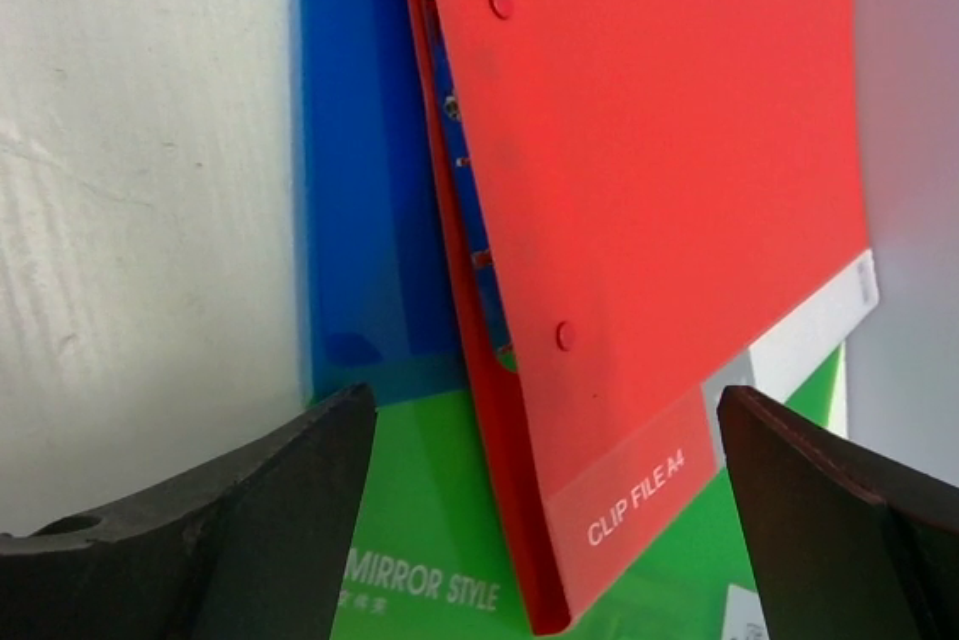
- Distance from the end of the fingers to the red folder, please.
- Approx. 12.9 centimetres
